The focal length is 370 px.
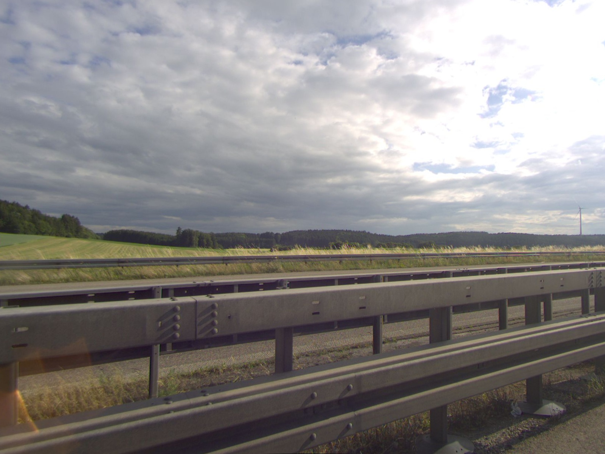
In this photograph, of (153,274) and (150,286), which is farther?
(153,274)

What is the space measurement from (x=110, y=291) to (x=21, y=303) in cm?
191

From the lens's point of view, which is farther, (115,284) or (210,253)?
(210,253)

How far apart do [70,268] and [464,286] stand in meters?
13.4

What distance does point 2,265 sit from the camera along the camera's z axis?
12.4 metres

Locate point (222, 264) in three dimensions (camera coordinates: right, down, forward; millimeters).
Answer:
(-3410, 1536, 15900)

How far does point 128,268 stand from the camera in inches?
564

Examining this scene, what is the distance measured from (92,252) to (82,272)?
1166mm

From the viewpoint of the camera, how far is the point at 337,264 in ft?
60.6

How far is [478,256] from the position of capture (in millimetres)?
23942

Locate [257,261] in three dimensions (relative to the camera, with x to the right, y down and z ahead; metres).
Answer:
(-2.03, 1.52, 16.91)

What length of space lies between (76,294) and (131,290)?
124 centimetres

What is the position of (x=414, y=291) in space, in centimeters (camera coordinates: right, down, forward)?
(324, 179, 1065)

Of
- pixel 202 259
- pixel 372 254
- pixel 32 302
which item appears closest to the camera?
pixel 32 302

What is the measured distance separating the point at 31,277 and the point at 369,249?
16017mm

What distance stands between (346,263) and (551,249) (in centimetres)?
1957

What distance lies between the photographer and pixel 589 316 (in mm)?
7987

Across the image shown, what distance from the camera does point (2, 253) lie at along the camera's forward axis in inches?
529

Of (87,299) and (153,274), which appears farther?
(153,274)

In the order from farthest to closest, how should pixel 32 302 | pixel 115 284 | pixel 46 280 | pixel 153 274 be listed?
pixel 153 274 → pixel 46 280 → pixel 115 284 → pixel 32 302

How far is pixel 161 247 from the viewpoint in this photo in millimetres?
15658

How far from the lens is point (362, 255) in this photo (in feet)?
64.5

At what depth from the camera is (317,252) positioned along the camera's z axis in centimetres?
1829
